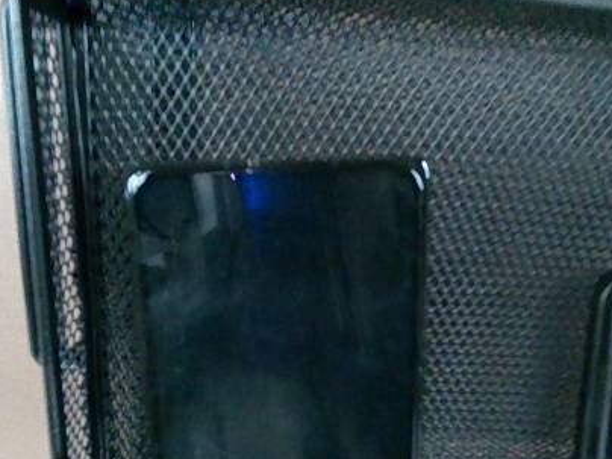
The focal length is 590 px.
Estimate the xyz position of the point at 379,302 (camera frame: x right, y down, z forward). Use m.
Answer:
(0.017, 0.017, 0.132)

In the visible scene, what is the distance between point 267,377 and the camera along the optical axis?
0.137 m

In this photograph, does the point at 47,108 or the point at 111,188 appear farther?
the point at 111,188

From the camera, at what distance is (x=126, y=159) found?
15.8 centimetres

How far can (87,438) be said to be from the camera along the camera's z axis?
0.503 feet

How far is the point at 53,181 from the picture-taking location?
14.0cm

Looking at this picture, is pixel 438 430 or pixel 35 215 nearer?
pixel 35 215

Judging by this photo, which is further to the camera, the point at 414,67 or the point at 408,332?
the point at 414,67

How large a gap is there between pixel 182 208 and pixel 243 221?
1.3 cm

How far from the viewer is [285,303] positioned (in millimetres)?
134

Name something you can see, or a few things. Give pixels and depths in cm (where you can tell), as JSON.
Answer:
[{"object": "black mesh tray", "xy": [509, 146]}, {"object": "long slim black phone", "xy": [276, 373], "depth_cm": 13.7}]

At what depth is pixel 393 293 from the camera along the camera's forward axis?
13.1 cm

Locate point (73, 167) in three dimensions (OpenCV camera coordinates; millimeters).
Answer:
(-55, -14, 143)

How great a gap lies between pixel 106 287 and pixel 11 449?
19.9 cm

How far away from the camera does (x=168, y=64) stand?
15.9 cm

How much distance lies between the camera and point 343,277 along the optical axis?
0.432ft

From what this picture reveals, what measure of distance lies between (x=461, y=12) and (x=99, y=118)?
0.088m

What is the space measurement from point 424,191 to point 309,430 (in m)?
0.063
